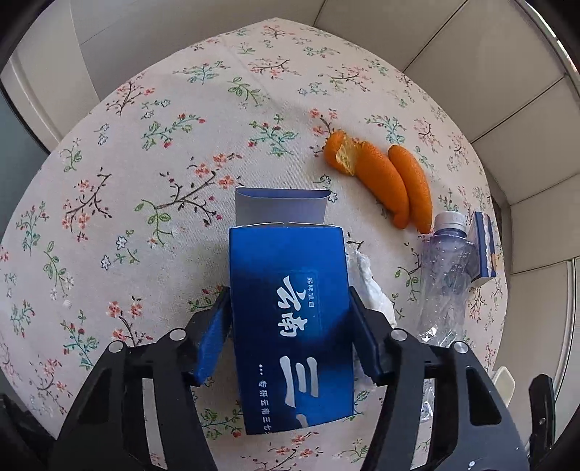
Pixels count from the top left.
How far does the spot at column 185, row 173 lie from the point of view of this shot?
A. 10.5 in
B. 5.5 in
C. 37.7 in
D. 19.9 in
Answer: B.
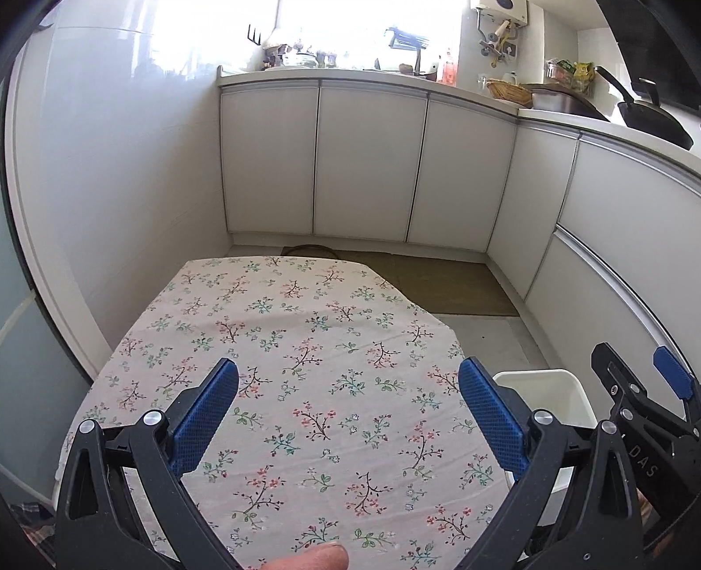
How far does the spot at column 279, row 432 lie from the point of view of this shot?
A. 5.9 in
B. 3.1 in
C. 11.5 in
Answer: C.
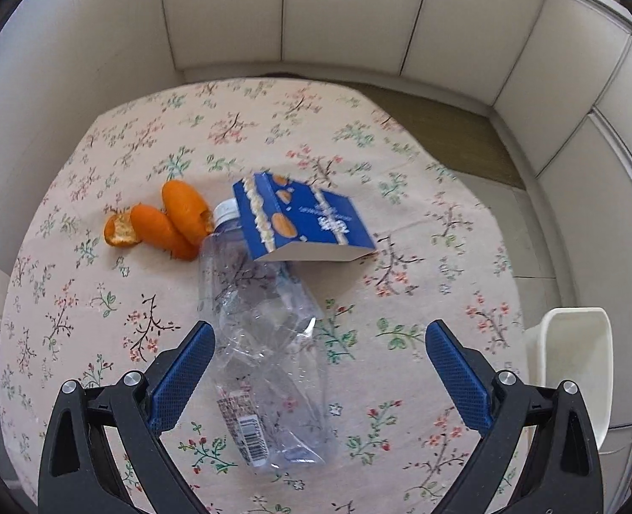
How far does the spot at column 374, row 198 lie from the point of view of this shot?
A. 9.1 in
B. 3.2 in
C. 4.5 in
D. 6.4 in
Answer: A.
